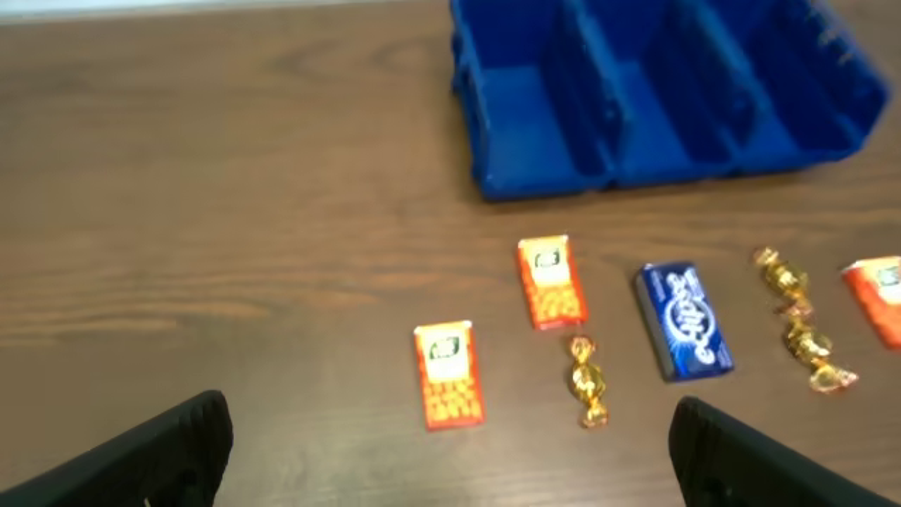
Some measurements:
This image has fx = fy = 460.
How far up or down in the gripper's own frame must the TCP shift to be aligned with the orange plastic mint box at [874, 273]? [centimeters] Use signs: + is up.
-8.2
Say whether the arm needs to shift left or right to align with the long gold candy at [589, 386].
right
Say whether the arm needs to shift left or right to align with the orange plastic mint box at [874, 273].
right
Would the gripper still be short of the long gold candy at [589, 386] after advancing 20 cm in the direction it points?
no
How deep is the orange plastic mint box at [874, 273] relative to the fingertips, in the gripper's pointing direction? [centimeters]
23.2
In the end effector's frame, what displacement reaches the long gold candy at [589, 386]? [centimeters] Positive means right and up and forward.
8.4, -12.9, 15.5
